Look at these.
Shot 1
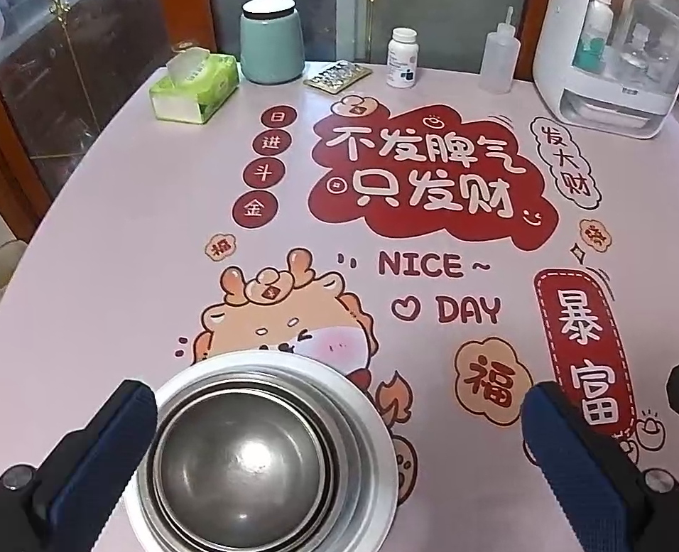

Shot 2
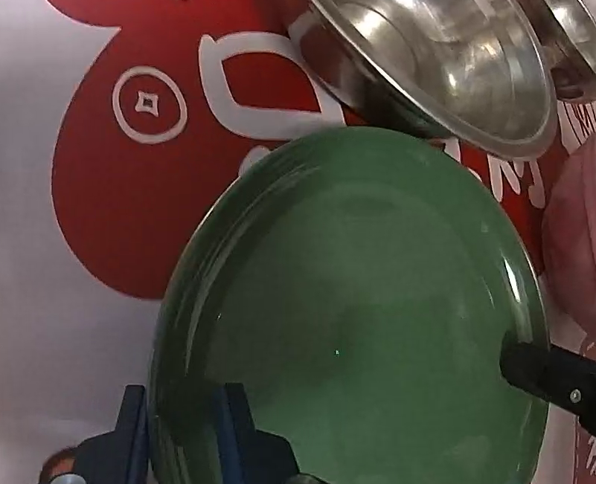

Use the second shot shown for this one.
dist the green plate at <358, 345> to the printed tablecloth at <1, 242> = 11.8 centimeters
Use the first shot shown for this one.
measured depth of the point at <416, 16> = 70.5 centimeters
